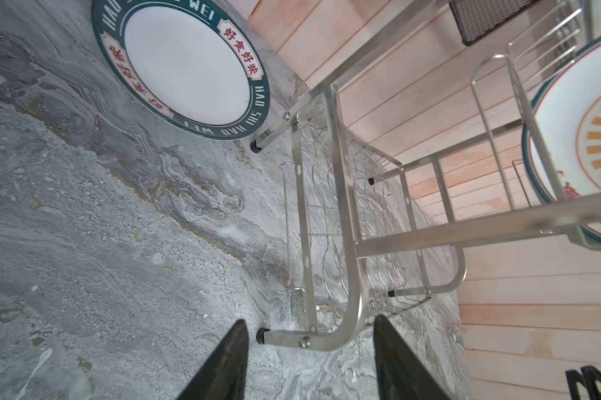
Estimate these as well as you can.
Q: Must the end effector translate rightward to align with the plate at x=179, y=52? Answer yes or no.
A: no
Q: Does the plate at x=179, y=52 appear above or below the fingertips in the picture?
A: above
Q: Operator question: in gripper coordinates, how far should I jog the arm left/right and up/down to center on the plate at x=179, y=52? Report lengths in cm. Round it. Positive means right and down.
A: [-16, -10]
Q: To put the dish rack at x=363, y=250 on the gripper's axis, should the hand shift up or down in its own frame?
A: down
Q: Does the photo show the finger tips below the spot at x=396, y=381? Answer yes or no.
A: no
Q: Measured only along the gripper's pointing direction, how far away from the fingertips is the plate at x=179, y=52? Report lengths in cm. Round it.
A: 27
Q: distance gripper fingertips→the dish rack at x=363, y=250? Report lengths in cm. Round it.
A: 10
